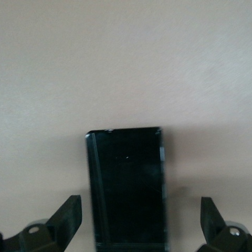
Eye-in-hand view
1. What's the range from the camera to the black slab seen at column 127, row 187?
0.176 m.
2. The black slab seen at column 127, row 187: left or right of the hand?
Left.
